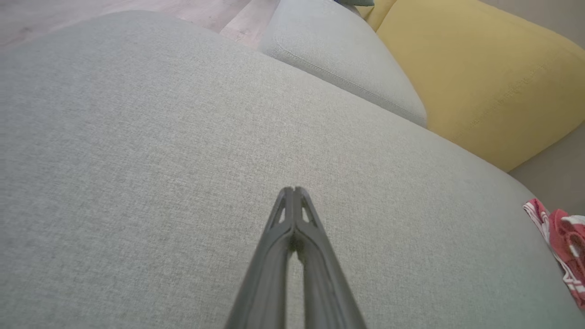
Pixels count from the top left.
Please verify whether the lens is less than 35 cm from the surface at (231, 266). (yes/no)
Yes.
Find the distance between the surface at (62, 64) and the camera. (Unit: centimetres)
20.6 cm from the camera.
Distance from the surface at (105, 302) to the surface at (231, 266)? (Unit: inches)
2.9 in
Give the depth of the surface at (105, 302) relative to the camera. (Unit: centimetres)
12.1 cm, roughly.
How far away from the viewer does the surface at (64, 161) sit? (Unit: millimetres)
Depth: 151 mm.
